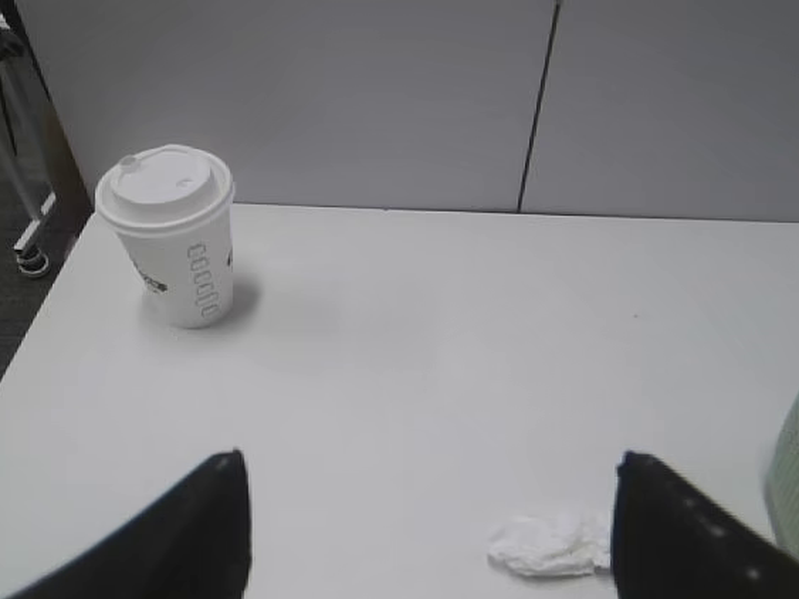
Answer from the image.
**What would the white paper cup at [172, 234] measure tip to tip in mm? No need to be exact. Answer in JSON.**
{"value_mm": 124}

**Is the white paper cup at [172, 234]'s width bigger than 41 millimeters? Answer in JSON.**
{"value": true}

**Depth estimate for the white paper cup at [172, 234], please. (Unit: mm) No need to be exact. Answer in JSON.**
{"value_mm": 443}

